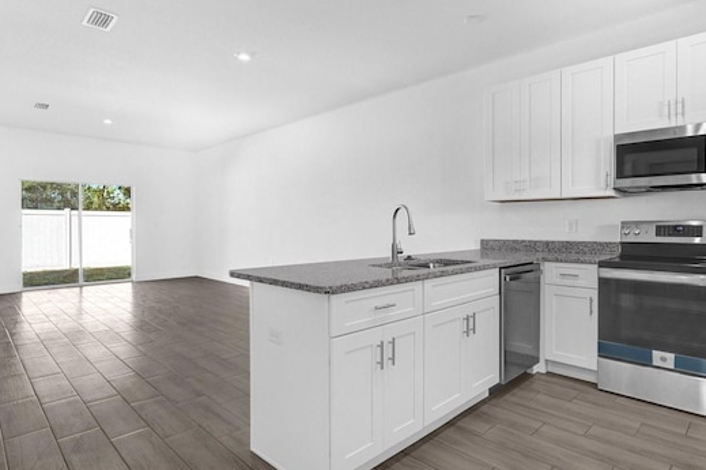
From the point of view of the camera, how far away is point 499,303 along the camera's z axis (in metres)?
2.86

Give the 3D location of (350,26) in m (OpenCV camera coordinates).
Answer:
(-0.02, -1.68, 3.41)

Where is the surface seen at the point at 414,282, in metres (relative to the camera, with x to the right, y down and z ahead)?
(0.31, 0.24, 2.15)

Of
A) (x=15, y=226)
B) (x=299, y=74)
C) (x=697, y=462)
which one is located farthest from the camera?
(x=15, y=226)

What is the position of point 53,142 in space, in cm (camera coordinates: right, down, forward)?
(-515, -160, 747)

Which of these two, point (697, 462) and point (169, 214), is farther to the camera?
point (169, 214)

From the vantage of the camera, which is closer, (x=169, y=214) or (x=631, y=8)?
(x=631, y=8)

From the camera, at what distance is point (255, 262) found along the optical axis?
24.8 ft

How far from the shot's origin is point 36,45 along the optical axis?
12.6 feet

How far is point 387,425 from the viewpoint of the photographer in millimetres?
2033

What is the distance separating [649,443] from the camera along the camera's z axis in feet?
7.39

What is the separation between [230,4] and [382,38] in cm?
127

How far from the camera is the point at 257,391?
2154mm

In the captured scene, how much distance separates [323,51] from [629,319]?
10.8 feet

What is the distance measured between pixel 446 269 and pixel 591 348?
58.5 inches

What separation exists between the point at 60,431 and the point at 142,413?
411mm

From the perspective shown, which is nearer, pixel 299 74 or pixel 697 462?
pixel 697 462

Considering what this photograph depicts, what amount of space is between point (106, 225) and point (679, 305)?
8791mm

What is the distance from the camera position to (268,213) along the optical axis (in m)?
7.15

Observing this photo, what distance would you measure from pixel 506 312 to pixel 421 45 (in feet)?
7.91

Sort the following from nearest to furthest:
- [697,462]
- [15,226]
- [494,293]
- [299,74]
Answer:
1. [697,462]
2. [494,293]
3. [299,74]
4. [15,226]

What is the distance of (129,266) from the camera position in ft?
28.0

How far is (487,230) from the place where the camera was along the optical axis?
412 cm
